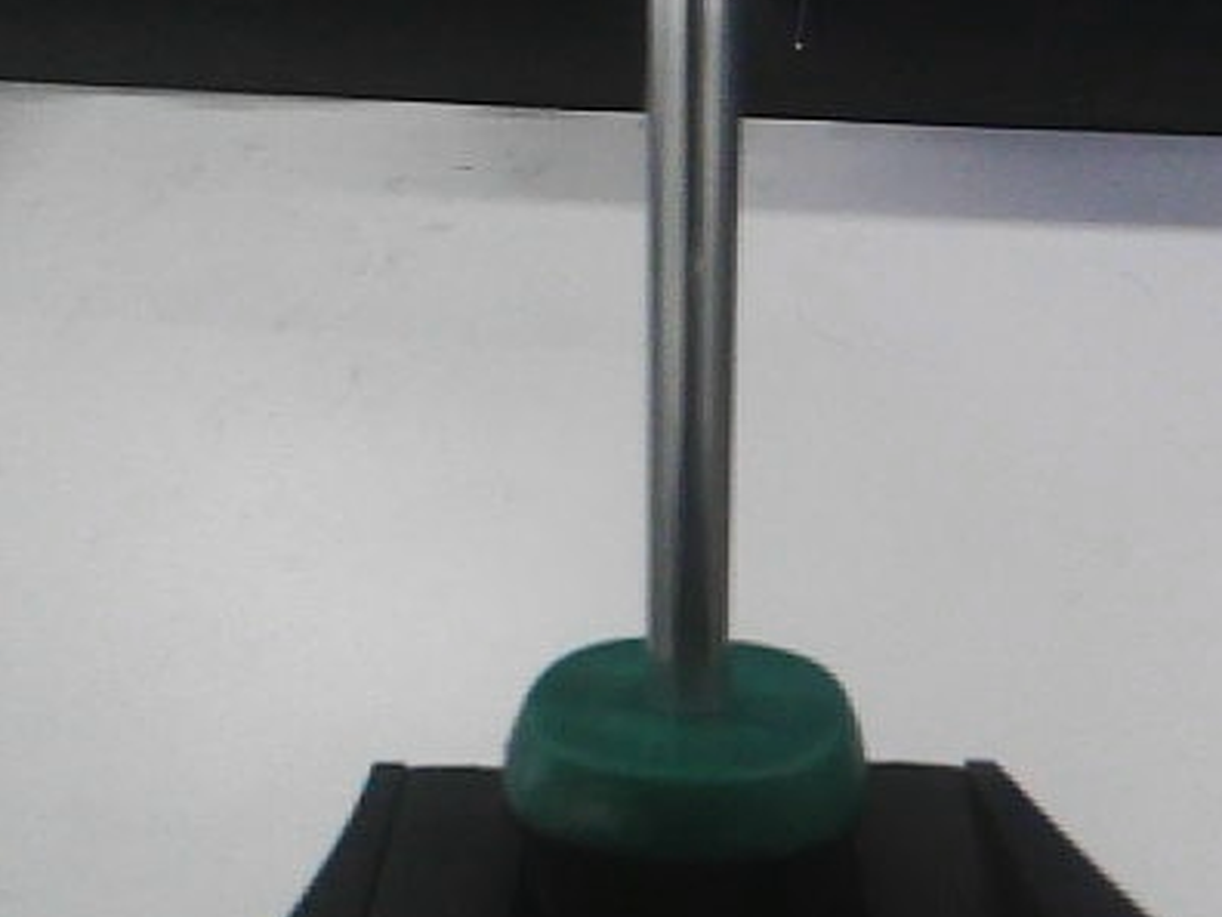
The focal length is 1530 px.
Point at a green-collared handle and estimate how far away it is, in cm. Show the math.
Pixel: (683, 745)
Endpoints: (511, 741), (865, 760)
Span in pixels = sqrt((865 - 511)^2 + (760 - 741)^2) = 355 px
Actual span: about 2.2 cm
Depth = focal length * actual span / span in pixels = 1530 * 2.2 / 355 = 9.5 cm
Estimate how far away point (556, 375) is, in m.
0.655
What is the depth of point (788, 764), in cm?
9.1
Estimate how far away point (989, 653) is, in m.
0.543
